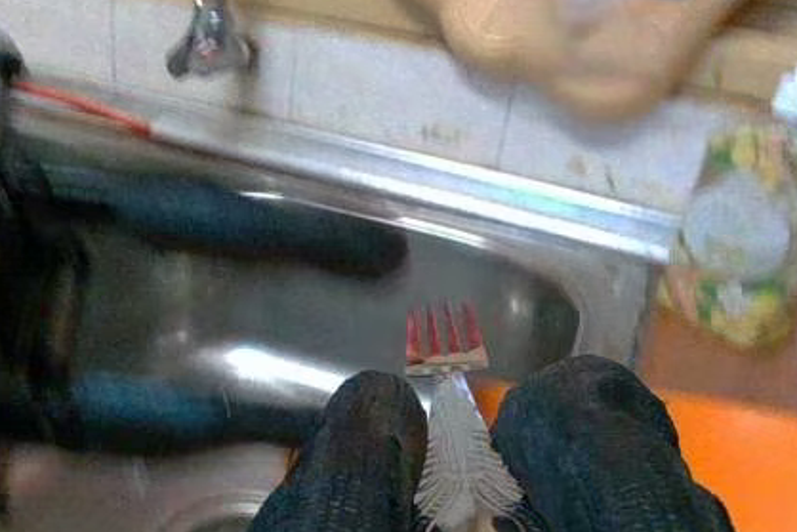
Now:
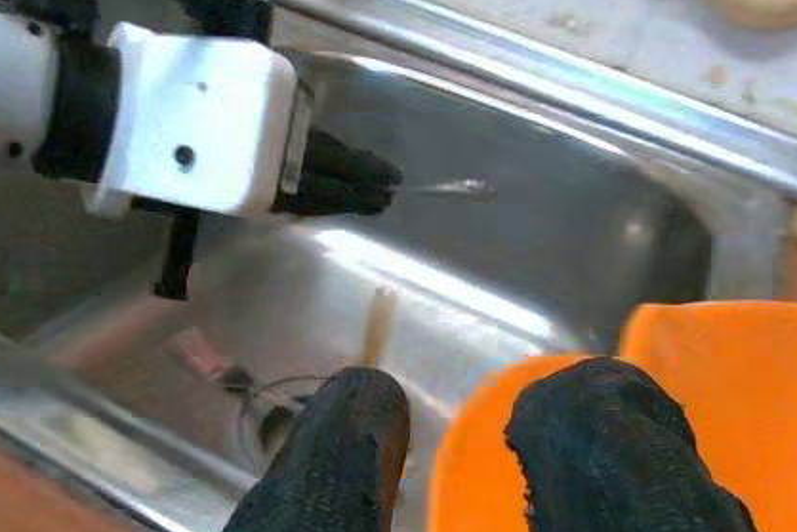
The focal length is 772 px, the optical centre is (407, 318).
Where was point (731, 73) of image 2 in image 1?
[590, 161]
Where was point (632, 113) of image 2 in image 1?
[506, 208]
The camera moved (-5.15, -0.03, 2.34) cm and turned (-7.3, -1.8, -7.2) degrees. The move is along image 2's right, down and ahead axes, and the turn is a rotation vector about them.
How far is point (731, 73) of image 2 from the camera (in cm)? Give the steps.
Match in image 1: (590, 161)
Lens distortion: small
Corrected for the turn = (590, 161) rotated by (7.3, 1.8, 7.2) degrees = (648, 81)
Shift in x = 648 - 731 = -83 px
Pixels from centre = 648 - 407 = 241 px
Depth = (focal length · move right - pixels from centre · move ahead) / shift = (772 · (-5.15) - 241 · 2.34) / (-83) = (-3975.8 - 563.94) / (-83) = -4539.74 / (-83) = 54.7 cm
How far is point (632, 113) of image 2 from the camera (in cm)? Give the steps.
Match in image 1: (506, 208)
Lens distortion: small
Corrected for the turn = (506, 208) rotated by (7.3, 1.8, 7.2) degrees = (553, 120)
Shift in x = 553 - 632 = -79 px
Pixels from centre = 553 - 407 = 146 px
Depth = (focal length · move right - pixels from centre · move ahead) / shift = (772 · (-5.15) - 146 · 2.34) / (-79) = (-3975.8 - 341.64) / (-79) = -4317.44 / (-79) = 54.7 cm
